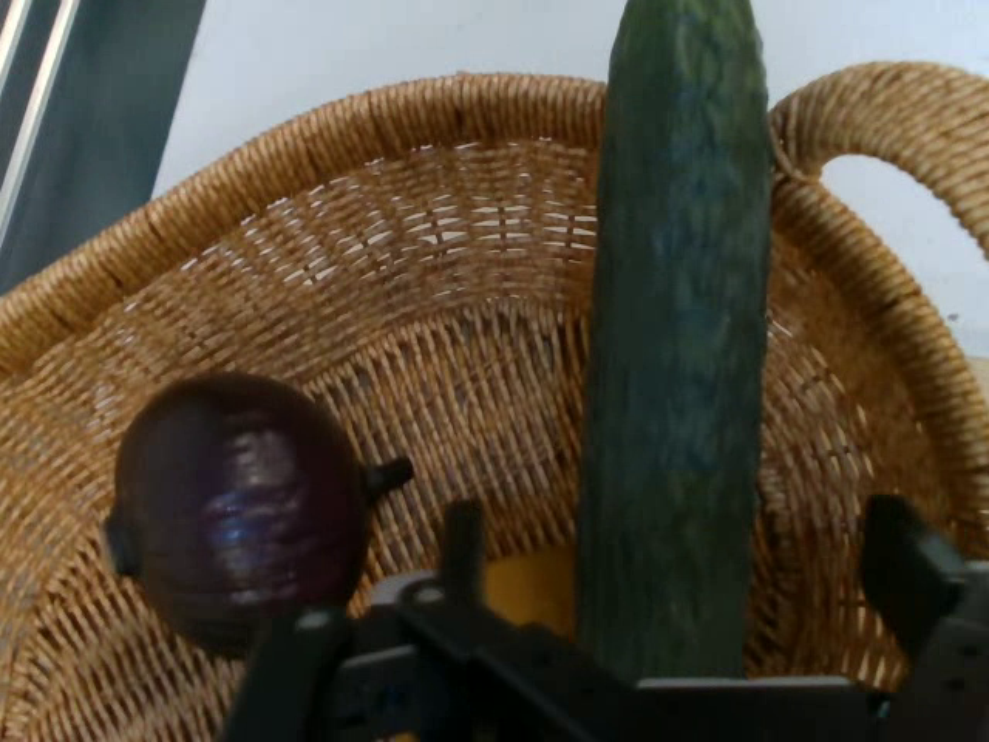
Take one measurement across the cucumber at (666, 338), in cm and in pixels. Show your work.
Actual span ~ 3.7 cm
Opposite edges: (590, 334), (763, 344)
Span in the image = sqrt((763 - 590)**2 + (344 - 334)**2) = 173 px
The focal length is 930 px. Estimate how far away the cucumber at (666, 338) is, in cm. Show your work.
Depth = focal length * actual span / span in the image = 930 * 3.7 / 173 = 19.9 cm
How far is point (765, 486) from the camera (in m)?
0.282
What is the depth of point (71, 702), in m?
0.320
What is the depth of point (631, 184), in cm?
20.2
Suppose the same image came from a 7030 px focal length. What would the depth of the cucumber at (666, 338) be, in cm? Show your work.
Depth = focal length * actual span / span in the image = 7030 * 3.7 / 173 = 150.4 cm
